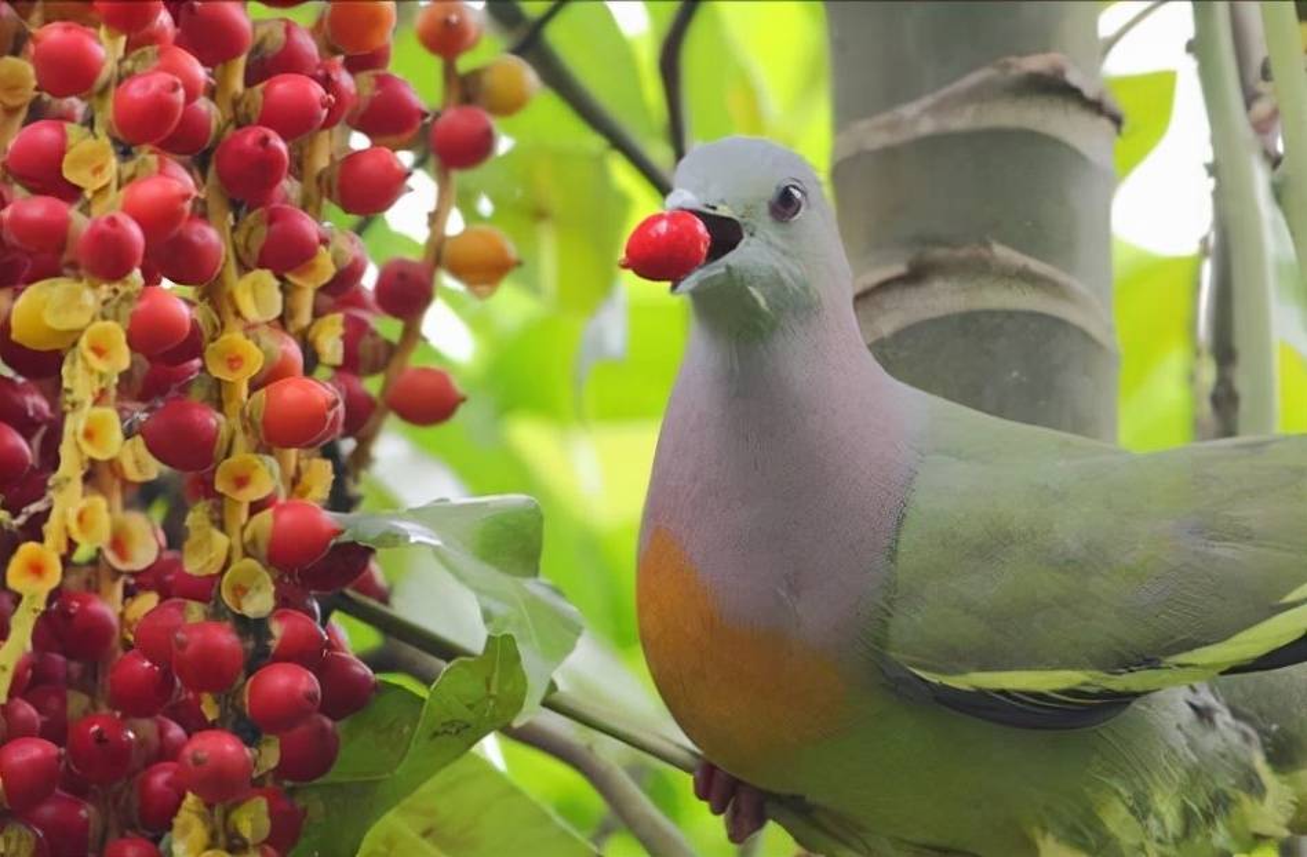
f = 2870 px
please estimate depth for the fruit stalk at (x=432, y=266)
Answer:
0.610 m.
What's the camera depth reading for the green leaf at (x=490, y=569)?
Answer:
0.578 m.
